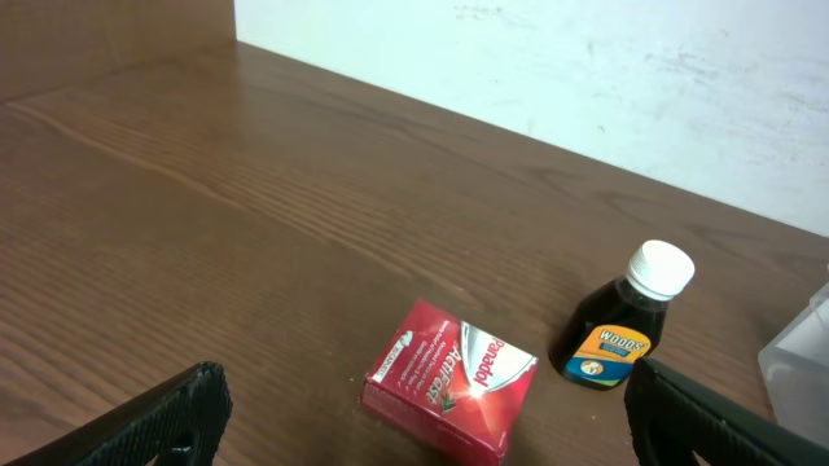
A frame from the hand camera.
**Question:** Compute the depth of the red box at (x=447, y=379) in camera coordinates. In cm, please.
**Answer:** Somewhere near 24 cm.

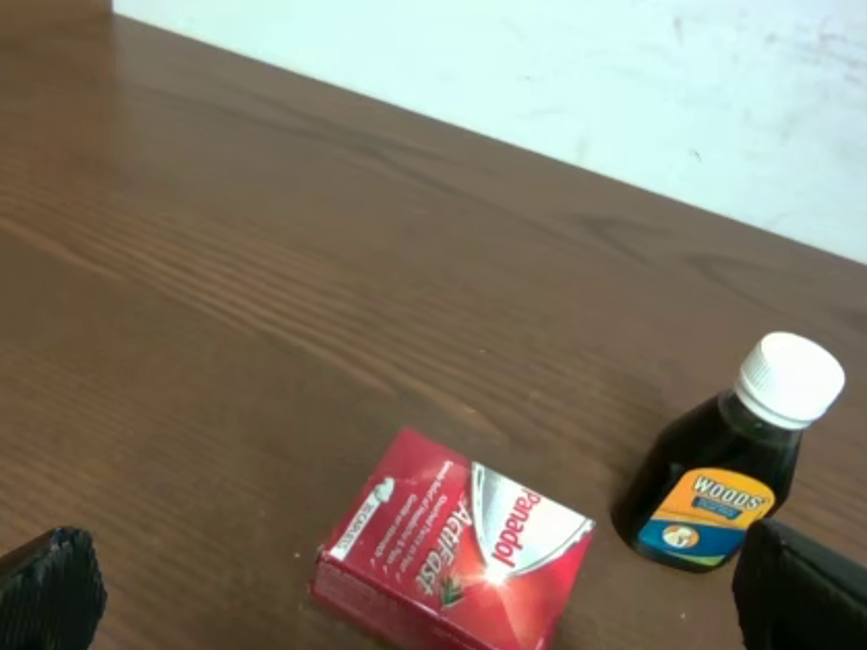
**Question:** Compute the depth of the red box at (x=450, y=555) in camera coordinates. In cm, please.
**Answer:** Somewhere near 24 cm.

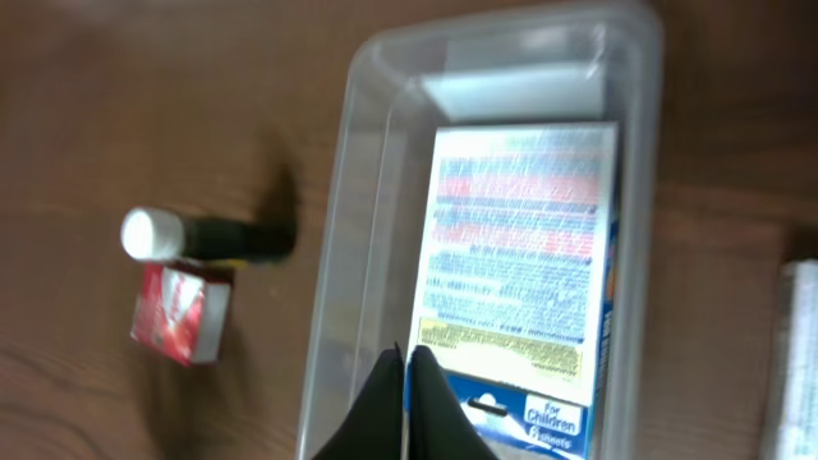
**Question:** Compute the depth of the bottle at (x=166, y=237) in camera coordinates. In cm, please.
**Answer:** Somewhere near 25 cm.

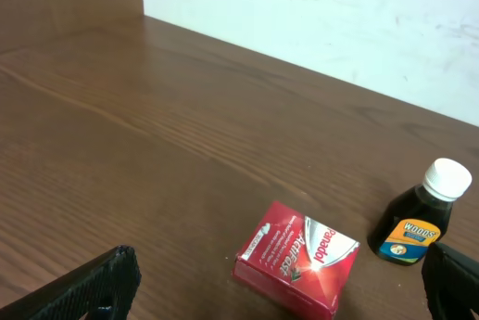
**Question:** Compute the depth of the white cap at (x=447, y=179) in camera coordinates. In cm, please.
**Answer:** Somewhere near 23 cm.

